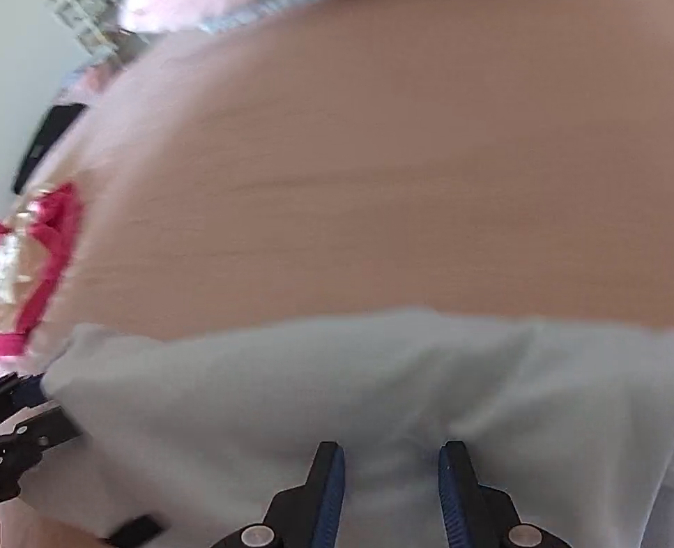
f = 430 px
Let me know the depth of point x=244, y=115.

approx. 48.0 centimeters

point x=551, y=504 further than 20 centimeters from cam
True or false?

false

Tell me how far into the scene point x=156, y=147 sits, measured from the camera.

approx. 55.5 centimeters

Let me check the distance from point x=156, y=147 to point x=169, y=247.

approx. 24.8 centimeters

Along the viewing direction, how far away is point x=169, y=247?

approx. 38.8 centimeters

what depth is point x=516, y=222 at

approx. 22.9 centimeters

Is point x=560, y=51 in excess of 20 centimeters from the lens? True or false?

true

